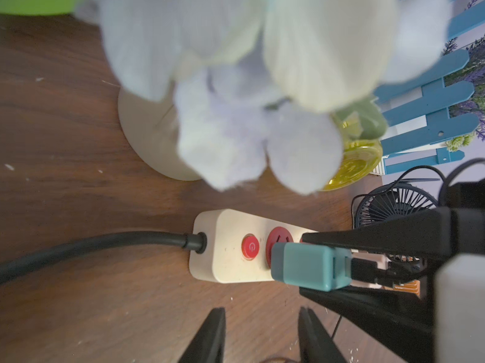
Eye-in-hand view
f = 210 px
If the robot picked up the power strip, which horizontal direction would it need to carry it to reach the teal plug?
Right
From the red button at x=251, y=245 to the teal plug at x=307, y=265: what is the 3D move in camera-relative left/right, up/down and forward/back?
Right 3.9 cm, down 0.8 cm, back 2.0 cm
